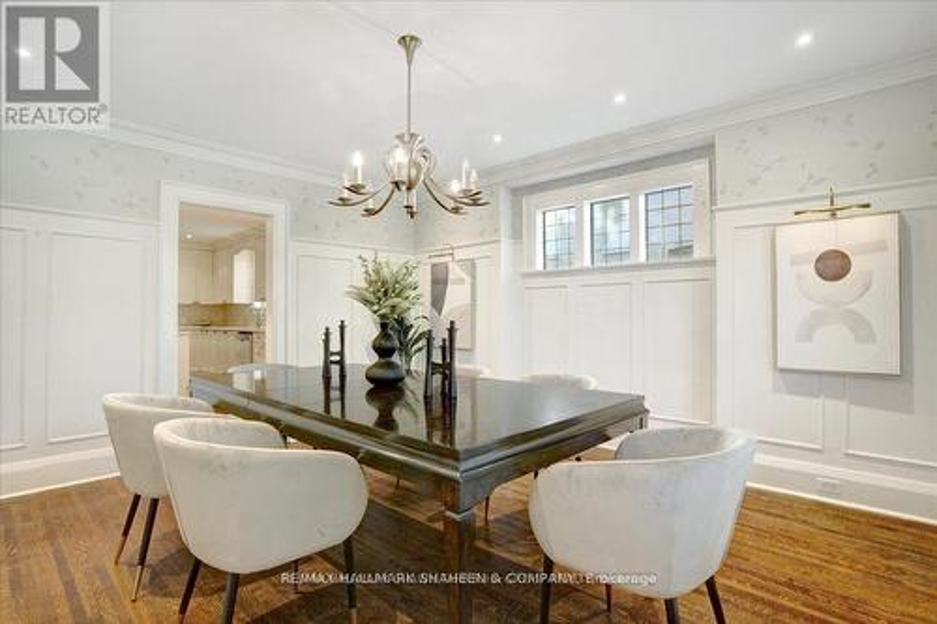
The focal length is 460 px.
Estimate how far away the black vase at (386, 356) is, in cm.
243.0
